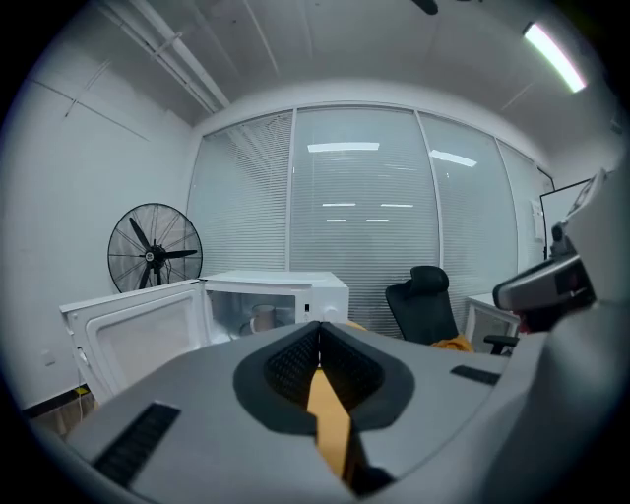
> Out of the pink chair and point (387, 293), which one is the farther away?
Not found.
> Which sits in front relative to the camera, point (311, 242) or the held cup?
Held cup not found.
